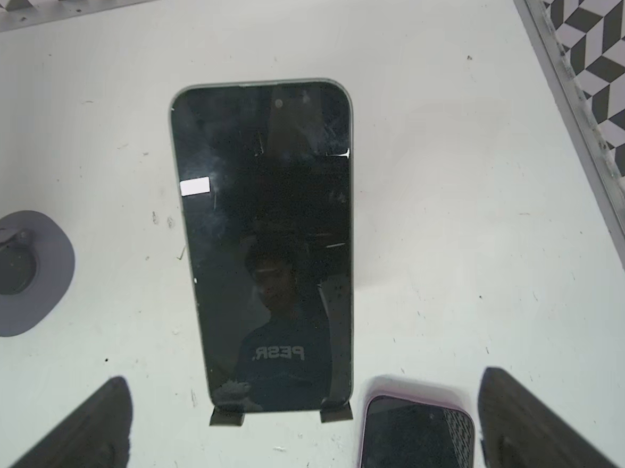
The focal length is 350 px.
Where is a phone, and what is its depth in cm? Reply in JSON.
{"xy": [261, 138], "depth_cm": 13.5}
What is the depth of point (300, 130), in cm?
13.3
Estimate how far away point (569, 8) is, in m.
0.342
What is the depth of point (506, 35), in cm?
31.3
